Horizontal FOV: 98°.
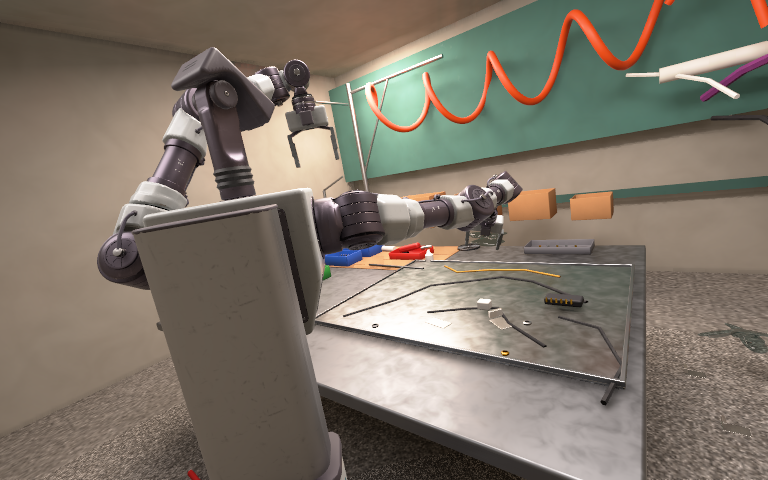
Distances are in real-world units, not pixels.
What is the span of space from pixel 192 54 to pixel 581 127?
13.004 feet

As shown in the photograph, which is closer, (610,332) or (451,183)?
(610,332)

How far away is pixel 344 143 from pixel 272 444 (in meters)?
4.850

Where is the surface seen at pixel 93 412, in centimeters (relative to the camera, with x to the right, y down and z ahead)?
(-218.1, 129.5, 250.7)

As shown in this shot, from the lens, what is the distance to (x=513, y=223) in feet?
13.018

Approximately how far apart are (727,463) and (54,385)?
416.0cm

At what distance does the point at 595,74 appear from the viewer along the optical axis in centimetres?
301.8

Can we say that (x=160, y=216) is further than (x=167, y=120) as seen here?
No

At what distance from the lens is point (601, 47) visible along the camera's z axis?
2470mm

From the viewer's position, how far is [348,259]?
8.290 feet

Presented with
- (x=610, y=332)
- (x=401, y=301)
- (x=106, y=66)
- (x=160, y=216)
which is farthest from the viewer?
(x=106, y=66)

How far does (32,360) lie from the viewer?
99.23 inches

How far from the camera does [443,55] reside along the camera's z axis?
378.9 cm

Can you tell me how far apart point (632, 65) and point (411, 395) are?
310.3cm

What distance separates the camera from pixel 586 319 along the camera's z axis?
3.851 feet

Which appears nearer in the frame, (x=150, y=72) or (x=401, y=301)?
(x=401, y=301)

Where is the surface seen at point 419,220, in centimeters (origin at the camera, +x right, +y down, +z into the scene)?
(7.7, -4.2, 72.0)

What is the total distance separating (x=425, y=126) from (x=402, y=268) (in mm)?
2560

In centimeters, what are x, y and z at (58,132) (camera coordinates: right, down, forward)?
(-258.8, -85.5, 265.5)

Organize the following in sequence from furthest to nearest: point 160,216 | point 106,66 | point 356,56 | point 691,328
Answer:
point 356,56
point 106,66
point 691,328
point 160,216

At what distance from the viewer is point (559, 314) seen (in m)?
1.241

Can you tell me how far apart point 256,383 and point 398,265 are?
186.1 centimetres

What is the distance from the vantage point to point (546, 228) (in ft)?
12.341
